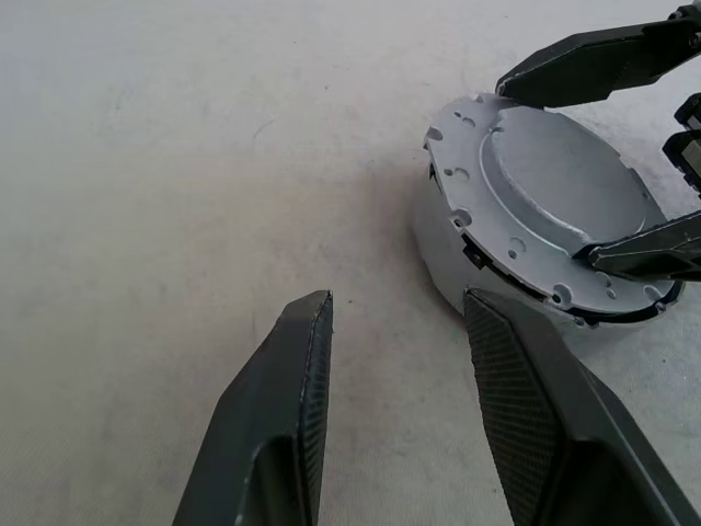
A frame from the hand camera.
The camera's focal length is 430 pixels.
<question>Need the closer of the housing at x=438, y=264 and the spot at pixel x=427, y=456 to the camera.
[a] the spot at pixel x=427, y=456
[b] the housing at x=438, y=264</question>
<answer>a</answer>
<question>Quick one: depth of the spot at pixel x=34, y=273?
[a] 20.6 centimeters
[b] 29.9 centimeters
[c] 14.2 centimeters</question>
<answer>c</answer>
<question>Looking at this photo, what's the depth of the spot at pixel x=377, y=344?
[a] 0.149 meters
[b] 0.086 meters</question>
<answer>a</answer>
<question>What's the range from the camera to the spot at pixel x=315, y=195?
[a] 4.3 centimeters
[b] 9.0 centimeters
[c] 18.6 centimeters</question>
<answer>c</answer>
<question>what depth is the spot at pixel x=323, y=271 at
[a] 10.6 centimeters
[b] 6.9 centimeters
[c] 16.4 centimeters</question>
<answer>c</answer>
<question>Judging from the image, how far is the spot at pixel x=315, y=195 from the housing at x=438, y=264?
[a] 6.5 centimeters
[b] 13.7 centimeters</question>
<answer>a</answer>
